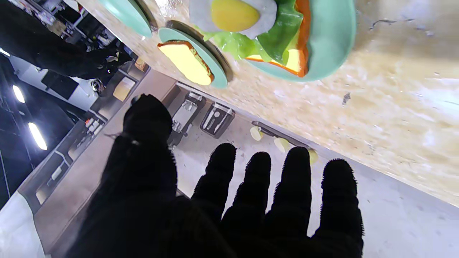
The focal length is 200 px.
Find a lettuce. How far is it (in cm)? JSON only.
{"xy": [270, 46], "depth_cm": 18.9}
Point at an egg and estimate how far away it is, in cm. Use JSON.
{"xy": [242, 16], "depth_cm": 17.3}
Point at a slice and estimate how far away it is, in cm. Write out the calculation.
Position in the image: (177, 49)
Edges: (169, 40), (210, 83)
Size in the image = sqrt((210 - 169)^2 + (83 - 40)^2) = 59 px
Actual size ≈ 12.8 cm
Depth = focal length * actual size / size in the image = 200 * 12.8 / 59 = 43.4 cm
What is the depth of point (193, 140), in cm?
68.0
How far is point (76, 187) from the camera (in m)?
0.770
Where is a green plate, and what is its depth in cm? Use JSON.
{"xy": [169, 34], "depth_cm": 38.9}
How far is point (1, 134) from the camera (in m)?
3.160
